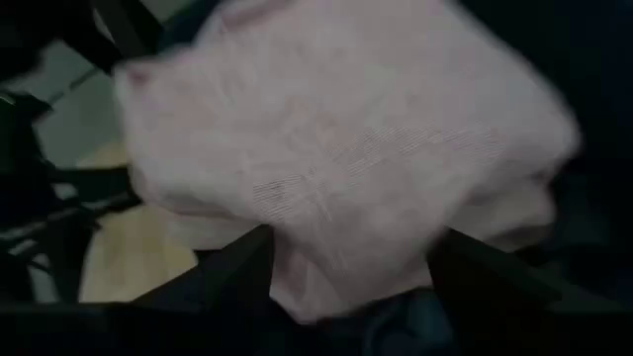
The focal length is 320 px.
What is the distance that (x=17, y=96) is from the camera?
0.284 metres

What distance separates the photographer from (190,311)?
5.3cm

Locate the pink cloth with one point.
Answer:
[335,169]

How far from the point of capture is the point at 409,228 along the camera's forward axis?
10.1cm

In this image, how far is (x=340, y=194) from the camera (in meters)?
0.106

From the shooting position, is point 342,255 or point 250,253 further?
point 342,255

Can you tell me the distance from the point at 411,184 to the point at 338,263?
0.118ft

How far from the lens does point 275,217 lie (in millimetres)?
108

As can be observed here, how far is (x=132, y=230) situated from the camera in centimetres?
59.5

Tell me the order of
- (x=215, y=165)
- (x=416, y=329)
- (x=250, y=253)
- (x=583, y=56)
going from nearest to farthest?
(x=250, y=253) < (x=215, y=165) < (x=416, y=329) < (x=583, y=56)

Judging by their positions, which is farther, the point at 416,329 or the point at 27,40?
the point at 27,40

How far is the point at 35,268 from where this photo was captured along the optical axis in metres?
0.263

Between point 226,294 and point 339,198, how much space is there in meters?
0.051

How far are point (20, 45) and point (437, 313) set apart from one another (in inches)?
15.48

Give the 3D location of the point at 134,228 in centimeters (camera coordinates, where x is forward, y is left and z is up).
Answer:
(59.5, 34.7, -9.3)

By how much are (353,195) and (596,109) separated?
8.64 inches

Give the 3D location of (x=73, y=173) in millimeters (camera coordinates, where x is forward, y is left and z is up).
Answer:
(275, 214, 5)

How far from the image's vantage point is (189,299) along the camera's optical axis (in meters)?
0.058
